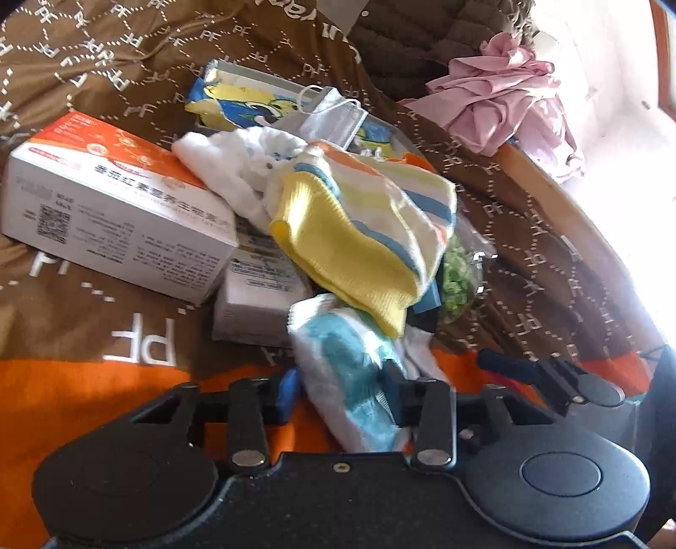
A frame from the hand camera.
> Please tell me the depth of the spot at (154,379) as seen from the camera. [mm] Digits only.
105
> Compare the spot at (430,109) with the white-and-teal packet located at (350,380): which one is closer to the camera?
white-and-teal packet located at (350,380)
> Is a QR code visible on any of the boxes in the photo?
Yes, it is.
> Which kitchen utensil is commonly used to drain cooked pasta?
A colander
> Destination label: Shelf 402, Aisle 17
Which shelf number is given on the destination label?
Shelf 402
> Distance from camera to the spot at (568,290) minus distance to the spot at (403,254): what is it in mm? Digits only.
174
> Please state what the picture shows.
The picture shows a black gripper facing a heap of boxes, packets and fabric items on a patterned brown and orange cloth.
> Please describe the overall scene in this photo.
A black gripper is positioned in front of a pile of assorted household items resting on patterned brown and orange fabric. The pile includes cardboard boxes, a striped cloth item, a soft white item and several packets. Crumpled pink fabric lies in the background near a brightly lit area.
